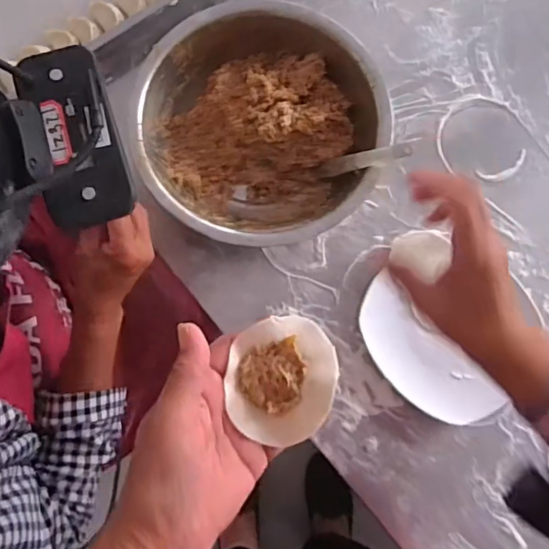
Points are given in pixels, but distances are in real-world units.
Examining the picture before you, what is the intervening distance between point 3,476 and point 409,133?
1.820 ft

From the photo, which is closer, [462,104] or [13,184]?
[13,184]

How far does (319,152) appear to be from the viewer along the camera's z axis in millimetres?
632

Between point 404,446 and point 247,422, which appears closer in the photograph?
point 247,422

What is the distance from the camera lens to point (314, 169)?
648 mm

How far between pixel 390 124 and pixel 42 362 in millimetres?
437

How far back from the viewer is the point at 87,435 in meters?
0.519

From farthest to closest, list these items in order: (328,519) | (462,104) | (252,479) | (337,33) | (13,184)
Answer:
(328,519)
(462,104)
(337,33)
(252,479)
(13,184)

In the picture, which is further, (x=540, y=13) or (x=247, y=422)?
(x=540, y=13)

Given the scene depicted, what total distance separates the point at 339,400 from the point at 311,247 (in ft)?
0.551

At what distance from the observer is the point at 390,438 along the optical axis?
642 millimetres

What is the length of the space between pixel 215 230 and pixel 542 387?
32.1 cm

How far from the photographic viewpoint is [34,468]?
1.668ft

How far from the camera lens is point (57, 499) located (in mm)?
513

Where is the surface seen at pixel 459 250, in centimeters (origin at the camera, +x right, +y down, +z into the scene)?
(12.7, -2.0, 39.3)

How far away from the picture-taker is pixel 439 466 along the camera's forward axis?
64.1cm

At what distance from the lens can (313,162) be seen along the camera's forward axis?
63.5 centimetres

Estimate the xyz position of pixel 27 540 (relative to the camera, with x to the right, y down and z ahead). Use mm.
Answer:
(-191, 198, 457)

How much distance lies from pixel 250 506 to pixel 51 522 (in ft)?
2.601

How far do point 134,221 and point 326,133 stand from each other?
257mm

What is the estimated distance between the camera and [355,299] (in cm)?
65.0

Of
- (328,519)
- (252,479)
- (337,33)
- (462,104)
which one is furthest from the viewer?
(328,519)

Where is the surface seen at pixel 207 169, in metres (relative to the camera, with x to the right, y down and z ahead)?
(-0.082, -0.129, 0.646)
